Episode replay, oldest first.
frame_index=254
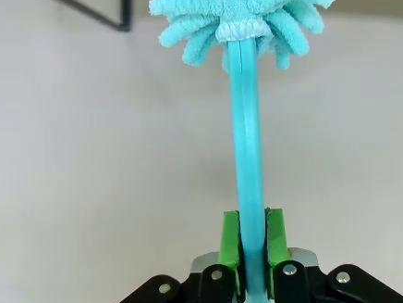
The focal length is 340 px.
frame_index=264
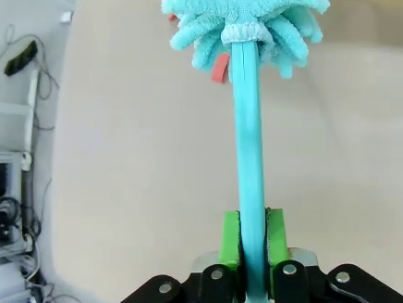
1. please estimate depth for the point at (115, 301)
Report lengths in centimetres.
49.6
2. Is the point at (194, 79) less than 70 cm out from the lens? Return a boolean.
True
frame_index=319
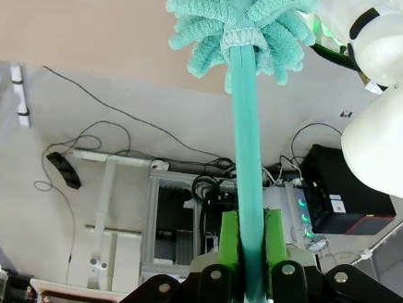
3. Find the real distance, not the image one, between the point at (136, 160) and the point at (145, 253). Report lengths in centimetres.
57.1
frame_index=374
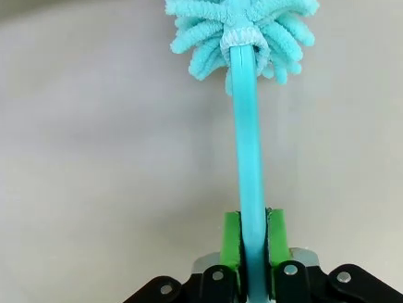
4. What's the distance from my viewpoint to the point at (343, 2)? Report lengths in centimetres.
23.2
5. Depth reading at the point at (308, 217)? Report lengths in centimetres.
24.8
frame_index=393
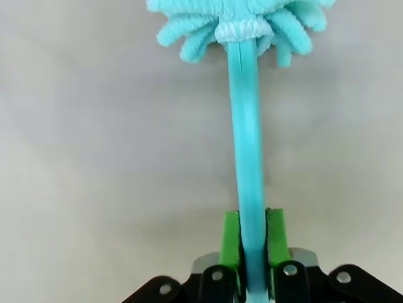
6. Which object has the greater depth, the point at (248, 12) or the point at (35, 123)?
point at (35, 123)
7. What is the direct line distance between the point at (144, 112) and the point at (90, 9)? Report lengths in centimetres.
7.1
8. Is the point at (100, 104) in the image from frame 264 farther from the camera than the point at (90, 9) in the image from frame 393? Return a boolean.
True
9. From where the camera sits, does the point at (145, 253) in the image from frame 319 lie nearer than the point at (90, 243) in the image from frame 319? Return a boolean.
True
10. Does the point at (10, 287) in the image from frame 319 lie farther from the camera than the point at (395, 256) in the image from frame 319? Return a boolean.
True
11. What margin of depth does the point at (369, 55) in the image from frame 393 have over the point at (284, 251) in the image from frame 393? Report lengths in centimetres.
4.6
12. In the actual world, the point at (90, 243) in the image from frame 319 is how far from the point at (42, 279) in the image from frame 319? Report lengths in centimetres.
178.4
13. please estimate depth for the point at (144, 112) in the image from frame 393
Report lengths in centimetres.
18.7
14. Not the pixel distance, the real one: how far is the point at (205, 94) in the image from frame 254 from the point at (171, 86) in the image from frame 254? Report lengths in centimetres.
3.7
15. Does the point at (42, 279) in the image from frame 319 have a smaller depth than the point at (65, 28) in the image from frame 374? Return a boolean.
False
